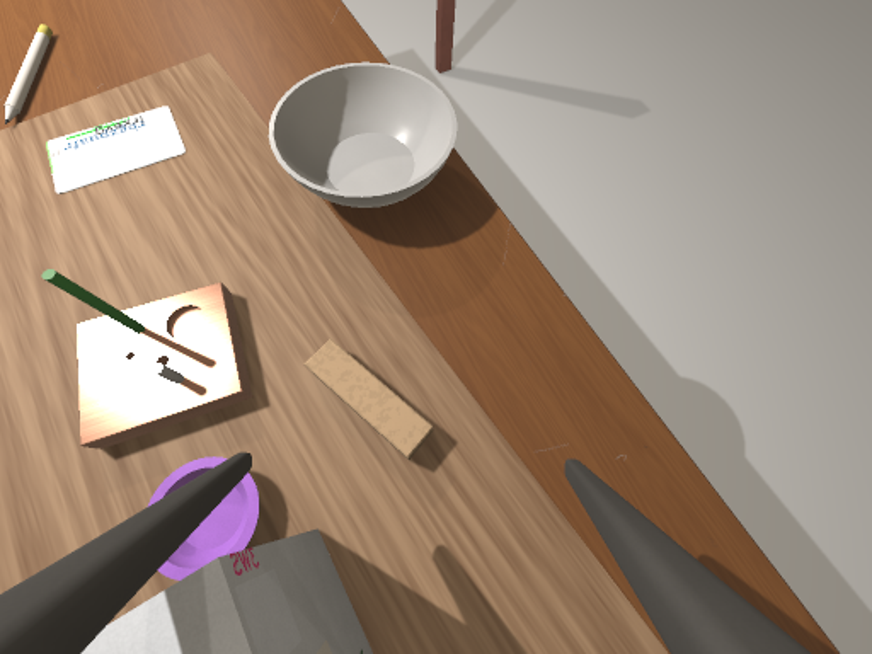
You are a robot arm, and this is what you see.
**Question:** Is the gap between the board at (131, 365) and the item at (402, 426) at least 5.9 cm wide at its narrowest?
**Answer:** Nope.

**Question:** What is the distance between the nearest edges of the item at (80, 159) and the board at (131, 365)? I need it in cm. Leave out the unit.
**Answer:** 11.5

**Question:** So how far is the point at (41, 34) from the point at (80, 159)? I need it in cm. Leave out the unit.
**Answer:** 14.3

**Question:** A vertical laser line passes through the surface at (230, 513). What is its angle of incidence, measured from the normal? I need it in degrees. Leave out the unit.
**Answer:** 0

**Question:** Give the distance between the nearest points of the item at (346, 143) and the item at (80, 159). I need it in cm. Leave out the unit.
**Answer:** 8.3

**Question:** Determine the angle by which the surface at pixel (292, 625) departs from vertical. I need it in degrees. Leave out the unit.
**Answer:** 0

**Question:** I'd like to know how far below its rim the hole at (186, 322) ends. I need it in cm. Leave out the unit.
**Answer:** 0.4

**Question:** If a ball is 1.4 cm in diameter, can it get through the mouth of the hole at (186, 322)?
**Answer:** Yep.

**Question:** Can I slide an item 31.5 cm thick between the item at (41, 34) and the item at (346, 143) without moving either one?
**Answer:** Nope.

